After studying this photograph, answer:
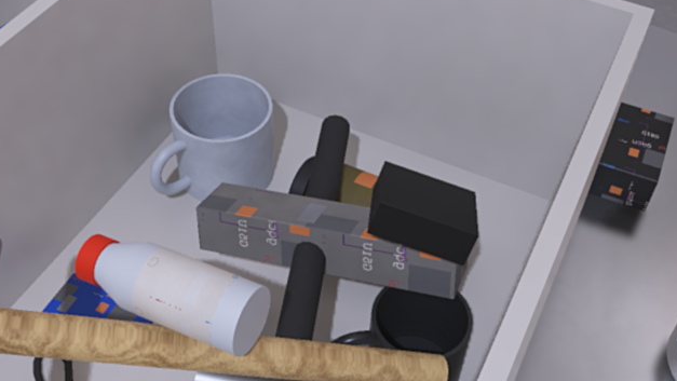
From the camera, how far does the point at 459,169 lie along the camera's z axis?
2.685 ft

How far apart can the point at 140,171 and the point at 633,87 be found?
1.707 ft

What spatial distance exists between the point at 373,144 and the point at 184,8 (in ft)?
0.719

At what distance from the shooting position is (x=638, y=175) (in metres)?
0.768

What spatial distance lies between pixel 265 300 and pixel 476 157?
0.353m

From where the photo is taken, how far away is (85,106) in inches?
27.32

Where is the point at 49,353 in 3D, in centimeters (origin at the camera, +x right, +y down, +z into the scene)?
(-16.1, 9.1, 48.0)

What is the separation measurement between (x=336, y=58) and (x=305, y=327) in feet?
1.021

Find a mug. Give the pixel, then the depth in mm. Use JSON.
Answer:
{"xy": [218, 119], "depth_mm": 815}

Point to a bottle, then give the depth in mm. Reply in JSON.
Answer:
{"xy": [177, 291], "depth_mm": 492}

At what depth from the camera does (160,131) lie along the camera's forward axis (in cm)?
81.9

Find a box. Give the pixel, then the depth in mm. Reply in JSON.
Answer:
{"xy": [423, 214], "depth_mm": 561}

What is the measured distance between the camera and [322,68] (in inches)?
32.04

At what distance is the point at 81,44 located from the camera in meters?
0.660

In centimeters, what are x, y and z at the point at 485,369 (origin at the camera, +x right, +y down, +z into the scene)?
(7.3, 8.9, 42.4)

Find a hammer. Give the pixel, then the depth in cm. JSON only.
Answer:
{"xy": [300, 323], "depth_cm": 57.2}

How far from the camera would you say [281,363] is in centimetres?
52.3

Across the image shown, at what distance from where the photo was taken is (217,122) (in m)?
0.817
